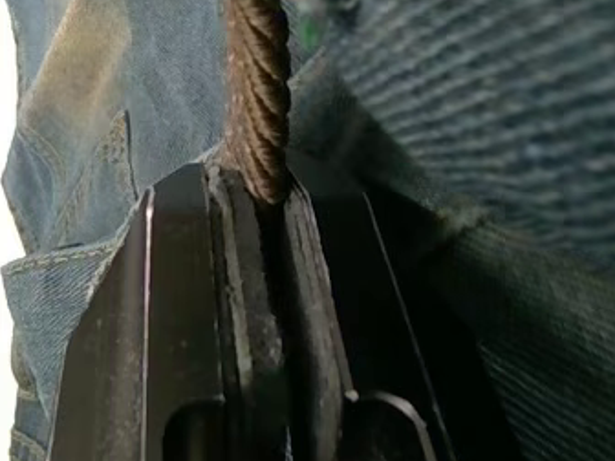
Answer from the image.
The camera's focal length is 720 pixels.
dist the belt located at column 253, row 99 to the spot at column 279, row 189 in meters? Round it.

0.01 m

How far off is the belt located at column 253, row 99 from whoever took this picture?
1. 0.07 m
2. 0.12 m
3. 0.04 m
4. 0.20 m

1.

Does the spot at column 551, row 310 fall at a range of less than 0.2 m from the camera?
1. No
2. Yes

2.

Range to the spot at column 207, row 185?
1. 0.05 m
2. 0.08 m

2.

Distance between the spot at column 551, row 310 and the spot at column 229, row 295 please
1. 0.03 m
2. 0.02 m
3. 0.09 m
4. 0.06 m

1.

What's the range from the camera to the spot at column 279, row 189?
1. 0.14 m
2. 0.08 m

2.

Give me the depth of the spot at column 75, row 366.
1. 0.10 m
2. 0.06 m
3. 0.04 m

2.

